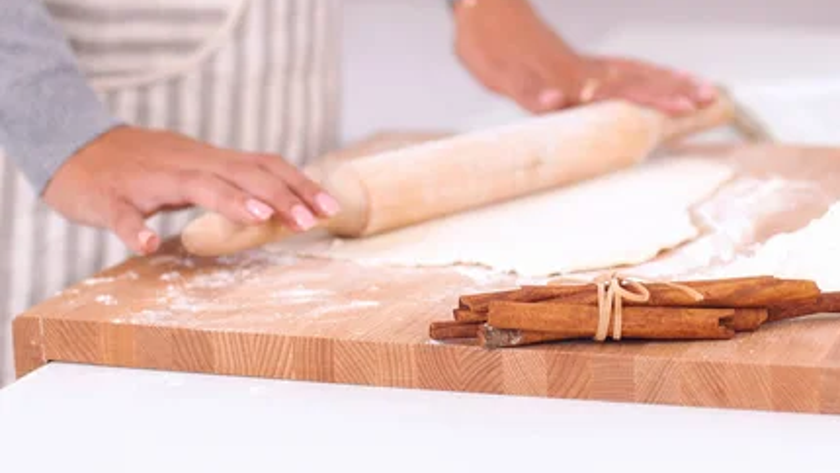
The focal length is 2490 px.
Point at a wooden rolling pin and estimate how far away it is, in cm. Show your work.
Location: (471, 171)
Endpoints: (182, 237), (733, 108)
Size in pixels = √((733 - 182)² + (237 - 108)²) = 566 px
True size ≈ 33.8 cm
Distance = focal length · true size / size in pixels = 2490 · 33.8 / 566 = 148.7 cm
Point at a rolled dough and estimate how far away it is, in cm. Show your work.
Location: (555, 225)
Endpoints: (286, 249), (731, 174)
Size in pixels = √((731 - 286)² + (249 - 174)²) = 451 px
True size ≈ 26.1 cm
Distance = focal length · true size / size in pixels = 2490 · 26.1 / 451 = 144.1 cm
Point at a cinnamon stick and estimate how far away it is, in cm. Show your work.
Location: (661, 292)
Endpoints: (462, 300), (817, 288)
Size in pixels = √((817 - 462)² + (300 - 288)²) = 355 px
True size ≈ 17.6 cm
Distance = focal length · true size / size in pixels = 2490 · 17.6 / 355 = 123.4 cm
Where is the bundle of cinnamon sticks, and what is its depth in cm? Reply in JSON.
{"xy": [641, 311], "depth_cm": 121.9}
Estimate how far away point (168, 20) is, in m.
1.629
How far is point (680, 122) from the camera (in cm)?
165.0
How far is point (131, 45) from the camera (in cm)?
161.8
